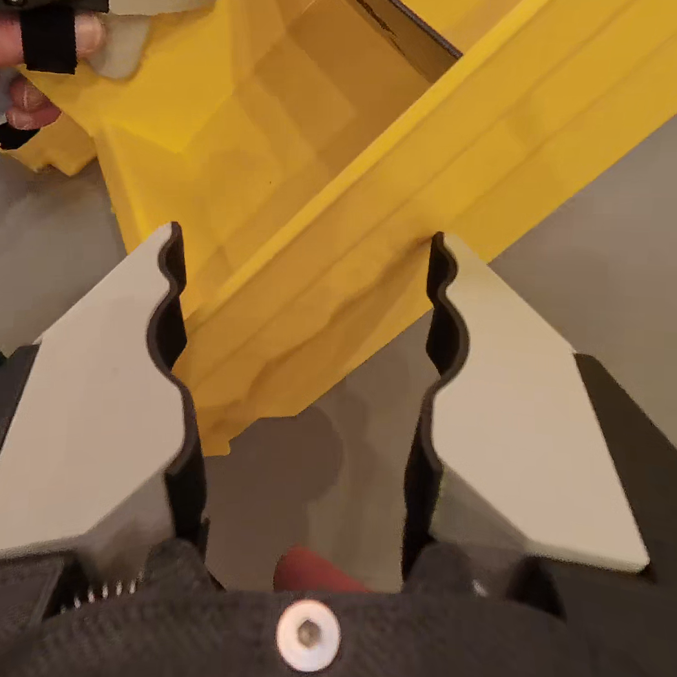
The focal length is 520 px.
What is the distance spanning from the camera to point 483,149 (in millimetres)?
122

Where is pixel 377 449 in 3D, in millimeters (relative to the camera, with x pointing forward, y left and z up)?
(250, -17, -49)

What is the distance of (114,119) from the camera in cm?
25.9

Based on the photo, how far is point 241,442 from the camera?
269 millimetres

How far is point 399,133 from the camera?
0.352 feet

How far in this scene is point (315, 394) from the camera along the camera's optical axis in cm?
18.6

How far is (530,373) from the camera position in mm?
89

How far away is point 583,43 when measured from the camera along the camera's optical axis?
10.8cm

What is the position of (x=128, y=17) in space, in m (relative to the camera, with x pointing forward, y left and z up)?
(0.220, 0.098, 0.151)

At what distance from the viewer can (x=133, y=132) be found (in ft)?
0.874

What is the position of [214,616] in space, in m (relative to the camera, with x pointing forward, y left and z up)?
(0.054, 0.012, -0.027)

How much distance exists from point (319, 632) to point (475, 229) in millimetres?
118

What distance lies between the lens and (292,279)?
13.2 cm
